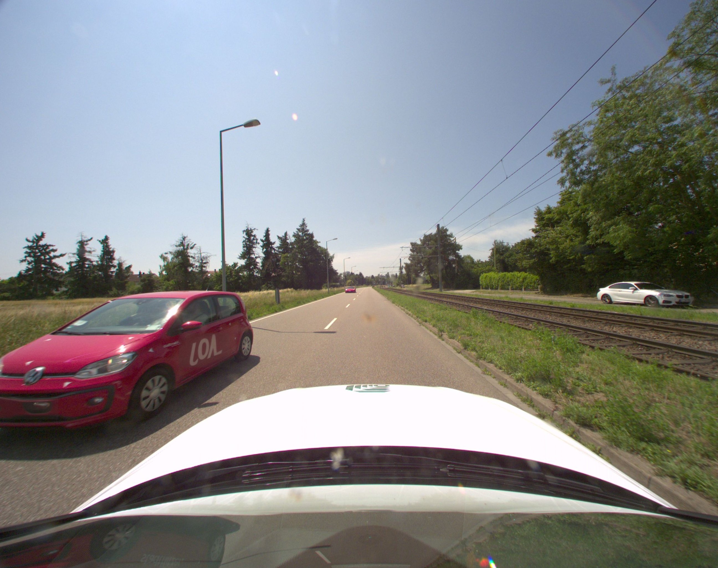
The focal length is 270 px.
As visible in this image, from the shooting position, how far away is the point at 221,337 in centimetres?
466

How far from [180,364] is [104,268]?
10700cm

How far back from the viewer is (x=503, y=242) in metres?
62.1

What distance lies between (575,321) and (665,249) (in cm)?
1398

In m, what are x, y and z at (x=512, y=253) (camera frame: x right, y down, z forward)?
(32.66, -6.16, 59.16)

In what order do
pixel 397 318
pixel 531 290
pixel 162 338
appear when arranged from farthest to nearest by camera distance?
pixel 531 290 → pixel 397 318 → pixel 162 338

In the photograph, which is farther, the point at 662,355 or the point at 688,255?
the point at 688,255

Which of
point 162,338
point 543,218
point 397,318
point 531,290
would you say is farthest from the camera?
point 531,290

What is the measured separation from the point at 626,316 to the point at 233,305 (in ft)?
44.5

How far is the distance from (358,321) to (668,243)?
21.7 metres

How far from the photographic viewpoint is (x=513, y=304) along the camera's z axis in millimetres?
17990

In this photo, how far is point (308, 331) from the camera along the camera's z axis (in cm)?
902

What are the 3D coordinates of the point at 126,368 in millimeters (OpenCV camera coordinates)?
(-3082, 1105, 3490)

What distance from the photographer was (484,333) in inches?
251

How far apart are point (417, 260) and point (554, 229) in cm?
4873

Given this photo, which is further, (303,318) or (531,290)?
(531,290)

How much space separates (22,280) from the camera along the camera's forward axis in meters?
77.9

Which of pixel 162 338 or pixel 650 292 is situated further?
pixel 650 292

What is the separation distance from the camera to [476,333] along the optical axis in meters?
6.61

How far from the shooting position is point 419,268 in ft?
243

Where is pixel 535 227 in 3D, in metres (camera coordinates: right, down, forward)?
(19.31, -6.06, 30.25)

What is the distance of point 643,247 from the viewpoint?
53.0 feet

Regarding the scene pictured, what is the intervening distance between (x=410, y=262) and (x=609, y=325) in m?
69.6
